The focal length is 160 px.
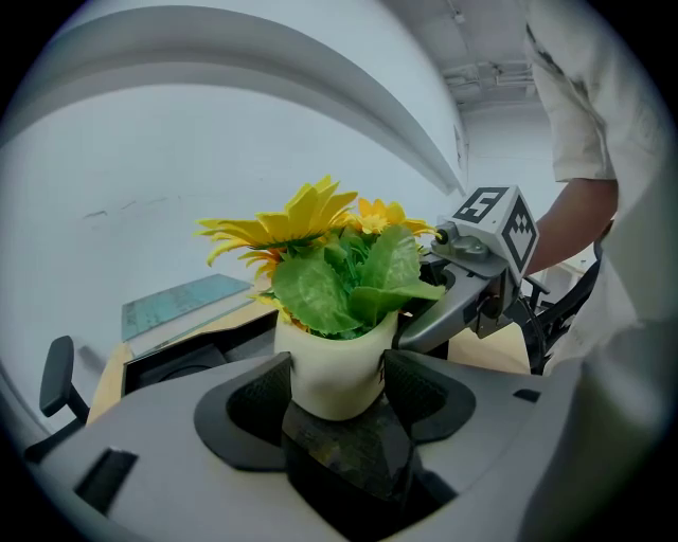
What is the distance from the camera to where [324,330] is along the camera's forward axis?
0.280 feet

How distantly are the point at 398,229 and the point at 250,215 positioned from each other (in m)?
0.42

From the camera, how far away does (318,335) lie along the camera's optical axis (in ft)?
0.29

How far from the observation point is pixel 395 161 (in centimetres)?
75.7

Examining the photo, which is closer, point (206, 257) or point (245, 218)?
point (206, 257)

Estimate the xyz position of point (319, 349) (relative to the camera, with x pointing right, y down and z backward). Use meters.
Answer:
(-0.011, 0.042, -0.082)

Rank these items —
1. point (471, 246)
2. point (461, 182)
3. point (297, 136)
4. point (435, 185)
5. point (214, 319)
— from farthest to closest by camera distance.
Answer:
point (461, 182) > point (435, 185) > point (297, 136) > point (214, 319) > point (471, 246)

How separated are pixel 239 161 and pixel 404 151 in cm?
91.4

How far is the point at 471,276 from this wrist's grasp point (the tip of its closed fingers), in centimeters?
11.3

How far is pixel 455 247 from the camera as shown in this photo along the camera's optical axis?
0.13m

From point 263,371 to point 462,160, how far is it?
2682 millimetres

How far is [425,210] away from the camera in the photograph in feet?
3.75

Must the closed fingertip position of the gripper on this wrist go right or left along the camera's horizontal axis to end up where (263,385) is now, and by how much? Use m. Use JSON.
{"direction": "left", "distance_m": 0.043}

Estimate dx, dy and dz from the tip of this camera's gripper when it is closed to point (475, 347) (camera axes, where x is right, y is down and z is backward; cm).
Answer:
(21.0, 6.9, -8.9)

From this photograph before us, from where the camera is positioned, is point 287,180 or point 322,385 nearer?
point 322,385

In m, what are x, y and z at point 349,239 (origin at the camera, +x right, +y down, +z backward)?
(0.006, -0.021, -0.103)

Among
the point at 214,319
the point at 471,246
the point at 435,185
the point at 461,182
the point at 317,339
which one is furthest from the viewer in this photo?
the point at 461,182

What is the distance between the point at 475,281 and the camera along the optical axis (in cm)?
10.4

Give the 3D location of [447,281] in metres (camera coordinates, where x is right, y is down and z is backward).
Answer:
(0.094, 0.008, -0.125)

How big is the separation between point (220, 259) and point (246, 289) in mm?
173

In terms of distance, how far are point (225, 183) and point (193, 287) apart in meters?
0.26

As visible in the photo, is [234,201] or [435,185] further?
[435,185]

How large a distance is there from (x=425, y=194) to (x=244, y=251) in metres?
1.29

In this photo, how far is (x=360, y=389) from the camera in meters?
0.09

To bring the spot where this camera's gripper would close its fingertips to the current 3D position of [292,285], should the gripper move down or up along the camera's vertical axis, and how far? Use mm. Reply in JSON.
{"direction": "up", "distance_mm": 46}

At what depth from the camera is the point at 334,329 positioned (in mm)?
86

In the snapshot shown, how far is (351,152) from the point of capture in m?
0.55
